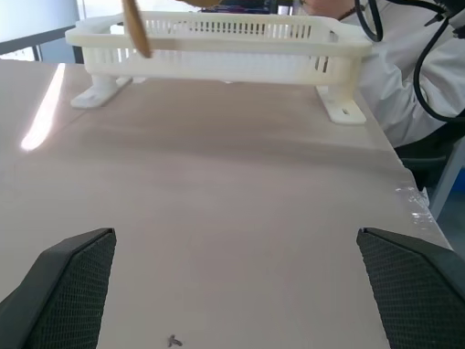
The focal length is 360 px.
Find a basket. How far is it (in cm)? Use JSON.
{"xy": [222, 45], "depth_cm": 38.1}
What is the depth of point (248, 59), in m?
0.39
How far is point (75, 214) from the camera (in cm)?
28.4
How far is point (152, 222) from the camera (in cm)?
27.4
